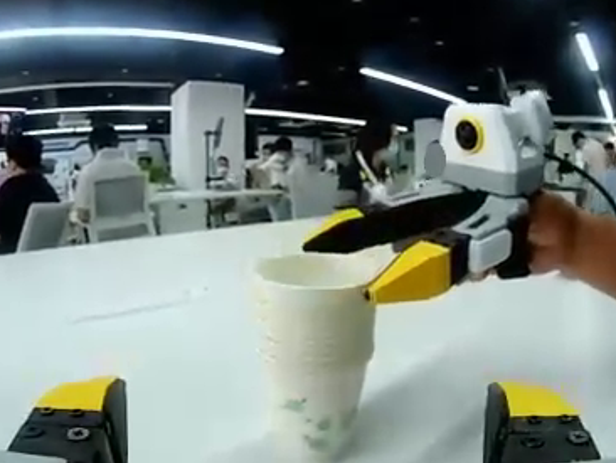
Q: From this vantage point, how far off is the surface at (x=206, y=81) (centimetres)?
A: Somewhere near 558 cm.
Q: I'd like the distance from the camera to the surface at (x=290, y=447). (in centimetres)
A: Somewhere near 21 cm.
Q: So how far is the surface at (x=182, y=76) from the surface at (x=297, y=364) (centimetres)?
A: They're about 616 cm apart.
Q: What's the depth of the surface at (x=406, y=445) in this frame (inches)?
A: Estimated at 9 in.
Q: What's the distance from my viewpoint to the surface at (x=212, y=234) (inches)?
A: I'd say 43 in.
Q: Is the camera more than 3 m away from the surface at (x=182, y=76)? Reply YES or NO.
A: YES
